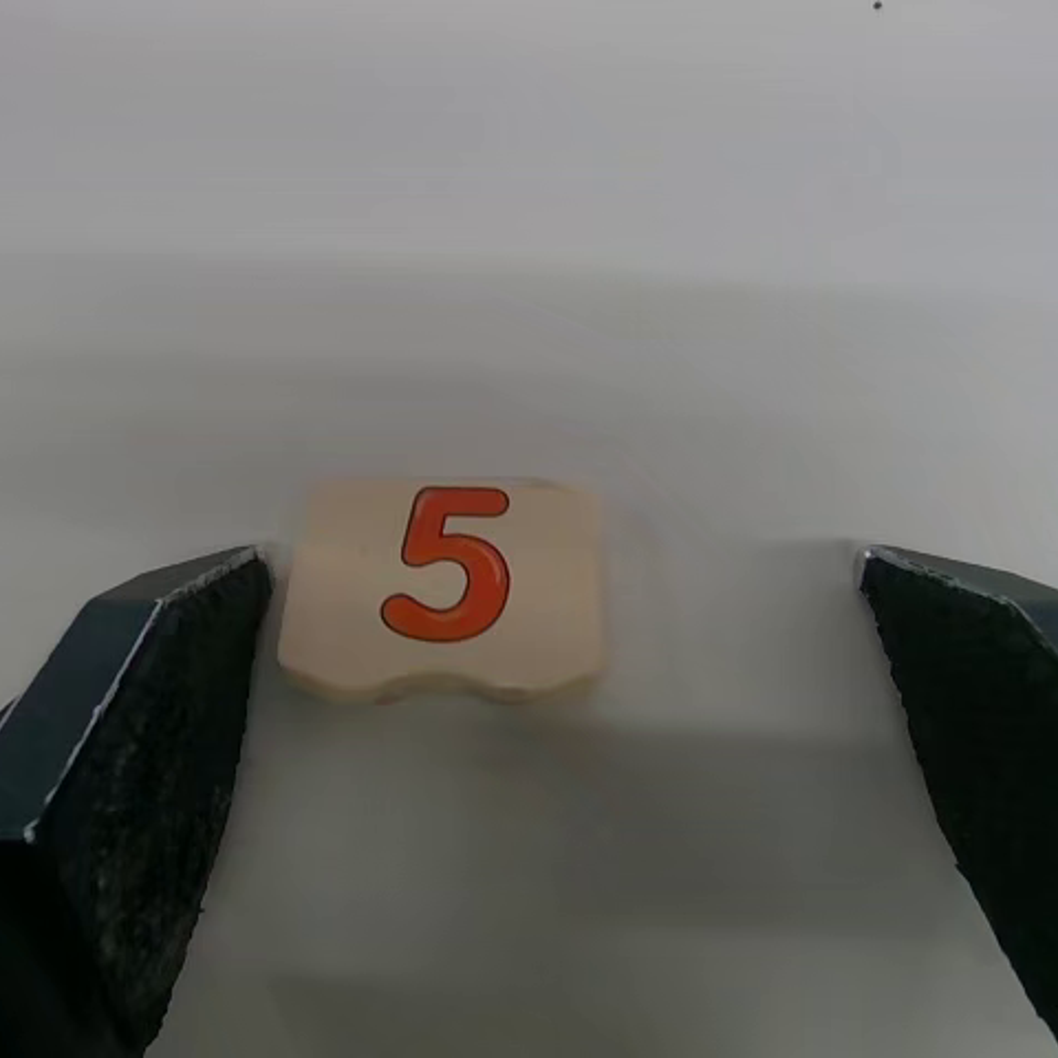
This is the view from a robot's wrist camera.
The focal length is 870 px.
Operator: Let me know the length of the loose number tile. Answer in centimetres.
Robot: 3.6 cm.
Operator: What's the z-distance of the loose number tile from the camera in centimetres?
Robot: 9.8 cm.
